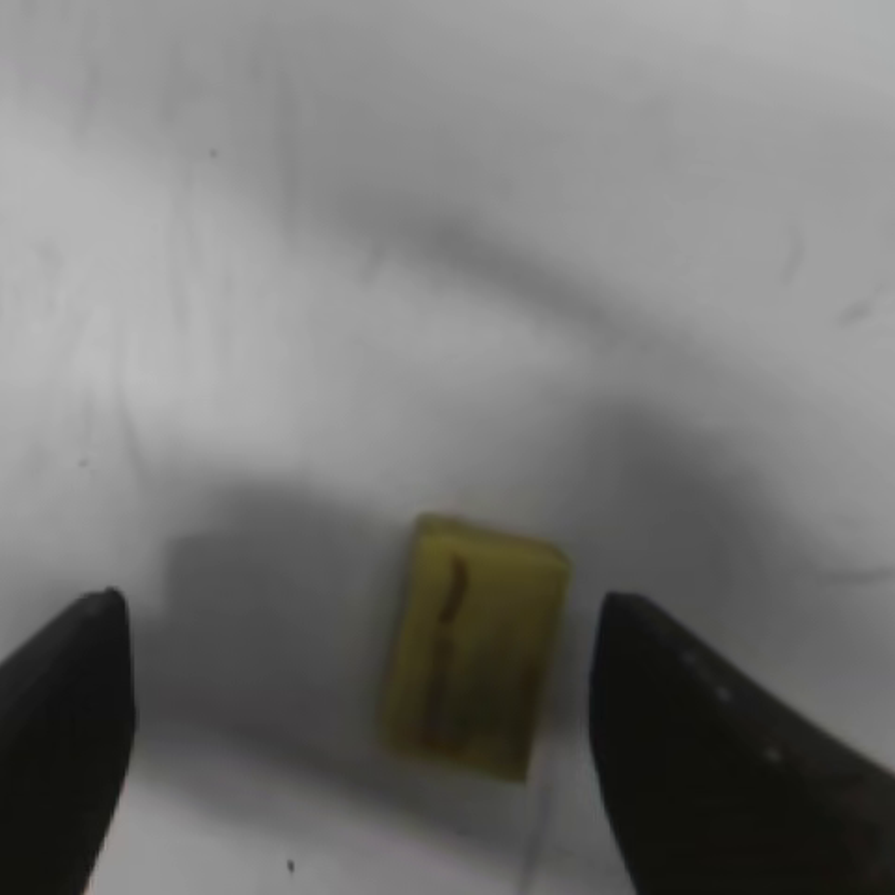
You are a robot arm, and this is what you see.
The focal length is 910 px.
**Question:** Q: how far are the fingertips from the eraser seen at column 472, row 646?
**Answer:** About 0.7 in

